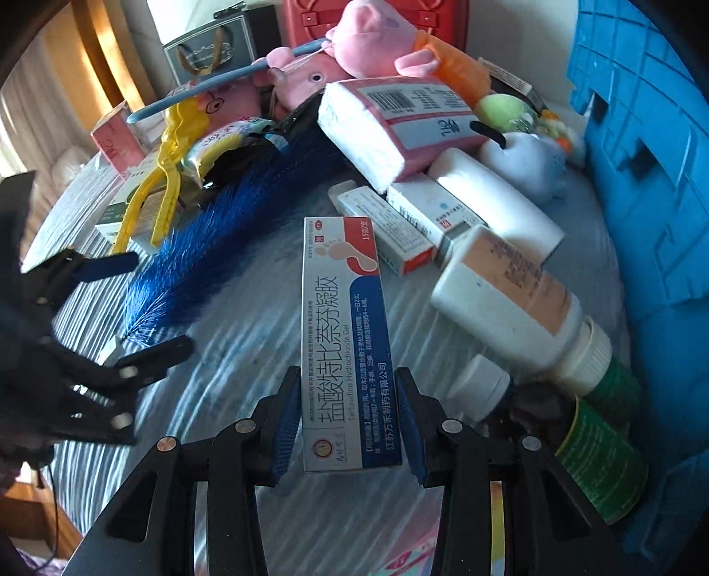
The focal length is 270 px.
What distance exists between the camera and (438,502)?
0.356 ft

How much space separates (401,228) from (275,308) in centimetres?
9.2

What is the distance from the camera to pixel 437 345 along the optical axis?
0.482 ft

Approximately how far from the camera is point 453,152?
0.159 meters

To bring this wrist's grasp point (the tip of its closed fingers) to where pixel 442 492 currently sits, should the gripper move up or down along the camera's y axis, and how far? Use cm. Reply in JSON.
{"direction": "down", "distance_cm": 6.2}

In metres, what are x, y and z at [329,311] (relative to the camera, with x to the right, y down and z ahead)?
(-0.009, 0.004, 0.123)

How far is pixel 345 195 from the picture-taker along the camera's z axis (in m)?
0.184

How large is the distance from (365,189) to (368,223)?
1.91 inches

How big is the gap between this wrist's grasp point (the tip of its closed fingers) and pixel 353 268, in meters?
0.053

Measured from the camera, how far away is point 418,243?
0.517 feet

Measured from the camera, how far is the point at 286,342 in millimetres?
156

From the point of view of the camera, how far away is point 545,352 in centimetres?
10.0

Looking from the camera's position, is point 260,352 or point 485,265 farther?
point 260,352

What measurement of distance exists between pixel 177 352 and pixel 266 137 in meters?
0.173

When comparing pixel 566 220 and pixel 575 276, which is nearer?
pixel 575 276

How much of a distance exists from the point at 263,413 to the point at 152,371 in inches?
3.28

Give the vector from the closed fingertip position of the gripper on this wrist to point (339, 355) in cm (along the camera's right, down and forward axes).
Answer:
(-0.5, -1.4, -1.5)

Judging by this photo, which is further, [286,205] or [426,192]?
[286,205]

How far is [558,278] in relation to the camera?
0.158m

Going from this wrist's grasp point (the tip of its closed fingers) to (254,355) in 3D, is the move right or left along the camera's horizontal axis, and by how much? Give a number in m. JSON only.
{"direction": "left", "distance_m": 0.057}

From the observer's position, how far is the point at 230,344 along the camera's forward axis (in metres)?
0.158

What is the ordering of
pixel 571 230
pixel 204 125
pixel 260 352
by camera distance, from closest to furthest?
pixel 260 352
pixel 571 230
pixel 204 125

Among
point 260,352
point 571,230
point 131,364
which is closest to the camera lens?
point 131,364

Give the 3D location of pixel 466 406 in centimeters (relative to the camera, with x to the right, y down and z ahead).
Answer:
(5.1, 4.5, 10.4)

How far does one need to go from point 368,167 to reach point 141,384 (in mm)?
195

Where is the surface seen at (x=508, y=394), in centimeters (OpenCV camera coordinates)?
(6.9, 4.0, 9.8)

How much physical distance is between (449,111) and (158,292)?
0.251 meters
